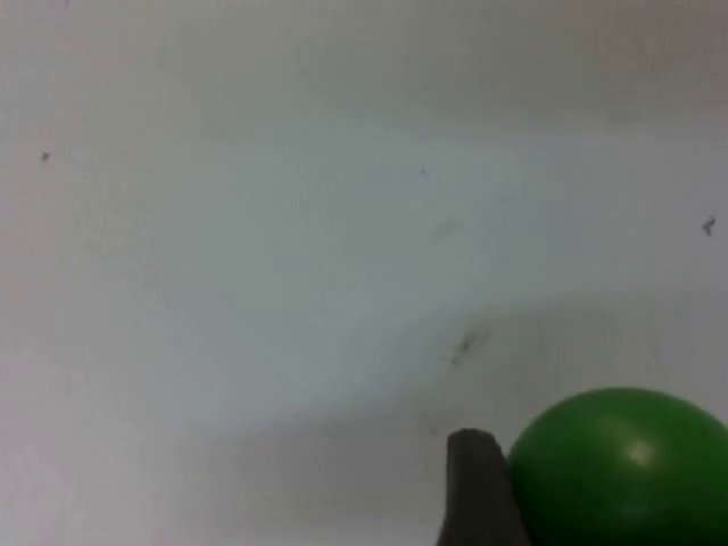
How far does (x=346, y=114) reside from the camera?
0.14 meters

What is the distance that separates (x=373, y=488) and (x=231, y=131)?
0.255 ft

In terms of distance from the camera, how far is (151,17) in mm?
133

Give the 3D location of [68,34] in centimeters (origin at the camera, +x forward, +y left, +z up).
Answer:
(13.0, 5.5, 4.8)

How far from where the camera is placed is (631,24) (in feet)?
0.50

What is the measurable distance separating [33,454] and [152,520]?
0.084ft

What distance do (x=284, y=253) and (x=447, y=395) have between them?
0.149 ft

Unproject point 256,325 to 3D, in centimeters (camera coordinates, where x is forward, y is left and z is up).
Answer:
(13.8, 2.1, -0.7)

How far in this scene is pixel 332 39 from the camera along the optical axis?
0.14 meters

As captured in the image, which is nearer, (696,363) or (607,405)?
(607,405)

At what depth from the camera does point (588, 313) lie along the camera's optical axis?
15.2cm

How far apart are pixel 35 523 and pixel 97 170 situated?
6.8cm

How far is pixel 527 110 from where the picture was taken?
148mm

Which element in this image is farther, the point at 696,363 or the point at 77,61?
the point at 696,363

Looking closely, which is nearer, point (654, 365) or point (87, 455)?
point (87, 455)

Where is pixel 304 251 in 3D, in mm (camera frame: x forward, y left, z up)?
(140, 12, 8)

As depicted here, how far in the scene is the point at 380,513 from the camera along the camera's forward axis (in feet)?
0.47

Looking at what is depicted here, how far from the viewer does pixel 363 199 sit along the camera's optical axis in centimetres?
14.2

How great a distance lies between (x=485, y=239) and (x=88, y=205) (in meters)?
0.08

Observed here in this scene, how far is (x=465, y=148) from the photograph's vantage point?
14.6 cm

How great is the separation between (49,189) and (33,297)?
20mm
